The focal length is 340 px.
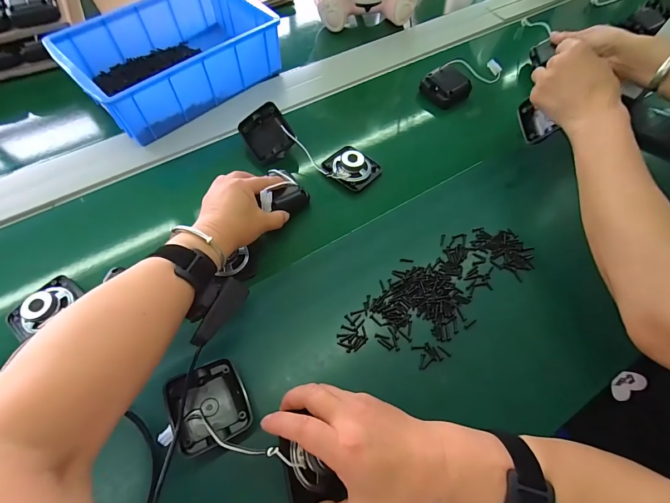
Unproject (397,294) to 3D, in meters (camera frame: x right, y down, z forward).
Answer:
(0.073, 0.050, 0.393)

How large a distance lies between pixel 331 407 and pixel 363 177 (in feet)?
1.03

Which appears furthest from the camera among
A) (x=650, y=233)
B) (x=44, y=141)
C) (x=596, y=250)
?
(x=44, y=141)

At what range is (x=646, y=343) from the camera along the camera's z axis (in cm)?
30.8

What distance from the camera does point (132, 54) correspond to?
0.58m

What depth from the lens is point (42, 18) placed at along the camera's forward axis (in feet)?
1.79

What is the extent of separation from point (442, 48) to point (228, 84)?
425 millimetres

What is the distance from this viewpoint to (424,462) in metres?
0.24

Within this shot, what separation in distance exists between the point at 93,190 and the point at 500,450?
22.26 inches

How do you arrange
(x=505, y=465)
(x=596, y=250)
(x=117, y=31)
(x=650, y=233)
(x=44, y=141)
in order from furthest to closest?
(x=44, y=141) → (x=117, y=31) → (x=596, y=250) → (x=650, y=233) → (x=505, y=465)

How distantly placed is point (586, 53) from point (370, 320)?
1.265 ft

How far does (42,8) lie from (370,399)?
0.76 metres

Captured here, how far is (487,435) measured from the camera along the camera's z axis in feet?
0.89

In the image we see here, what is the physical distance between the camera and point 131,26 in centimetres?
55.2

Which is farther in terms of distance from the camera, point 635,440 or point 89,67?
point 89,67

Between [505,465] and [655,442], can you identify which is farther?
[655,442]

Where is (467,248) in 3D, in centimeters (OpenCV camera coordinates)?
(16.7, -0.3, 42.4)

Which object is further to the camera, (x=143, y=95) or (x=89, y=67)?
(x=89, y=67)

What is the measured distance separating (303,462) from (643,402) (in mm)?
497

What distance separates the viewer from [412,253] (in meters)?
0.43

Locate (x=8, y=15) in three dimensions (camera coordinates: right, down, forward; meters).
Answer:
(-0.513, -0.370, 0.527)

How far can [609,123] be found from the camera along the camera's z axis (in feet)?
1.19

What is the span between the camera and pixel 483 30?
675 mm
